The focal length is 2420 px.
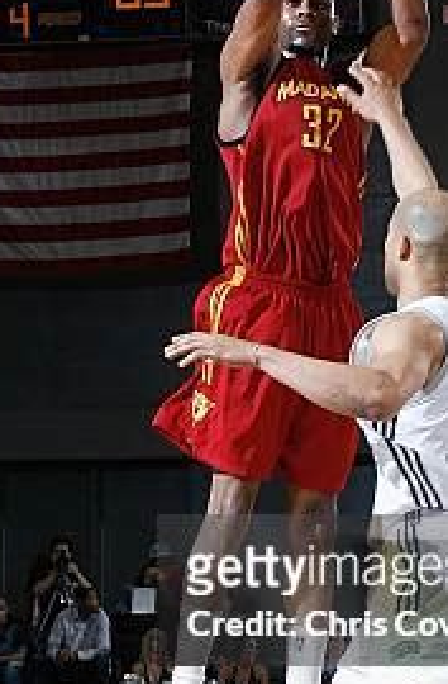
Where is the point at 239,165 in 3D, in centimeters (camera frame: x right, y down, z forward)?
(5, -55, 762)

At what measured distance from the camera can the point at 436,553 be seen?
6.51m

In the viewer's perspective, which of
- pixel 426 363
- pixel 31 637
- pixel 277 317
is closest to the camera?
pixel 426 363

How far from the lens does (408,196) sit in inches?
266

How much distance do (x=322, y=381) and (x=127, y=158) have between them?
18.4m

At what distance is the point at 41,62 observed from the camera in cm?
2435

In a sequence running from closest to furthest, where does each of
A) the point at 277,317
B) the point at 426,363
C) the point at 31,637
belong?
the point at 426,363 < the point at 277,317 < the point at 31,637

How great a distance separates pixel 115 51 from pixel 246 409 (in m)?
17.0

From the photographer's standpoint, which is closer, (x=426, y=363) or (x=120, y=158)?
(x=426, y=363)

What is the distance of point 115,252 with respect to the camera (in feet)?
80.6

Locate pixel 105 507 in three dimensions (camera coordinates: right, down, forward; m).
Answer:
(-1.23, 1.72, 25.20)

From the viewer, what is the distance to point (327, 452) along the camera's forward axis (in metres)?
7.75

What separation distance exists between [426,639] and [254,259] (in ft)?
5.49

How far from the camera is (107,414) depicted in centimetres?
2465

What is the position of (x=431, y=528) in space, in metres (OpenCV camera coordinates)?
(0.56, 0.50, 6.53)

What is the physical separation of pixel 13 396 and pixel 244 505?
17.7 metres

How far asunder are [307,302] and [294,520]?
712 millimetres

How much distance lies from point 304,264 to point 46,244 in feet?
56.0

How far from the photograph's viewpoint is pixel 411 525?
21.4 feet

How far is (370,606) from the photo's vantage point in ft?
21.4

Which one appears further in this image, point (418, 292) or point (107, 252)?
point (107, 252)

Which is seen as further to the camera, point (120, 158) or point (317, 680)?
point (120, 158)

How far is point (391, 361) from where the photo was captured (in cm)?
626
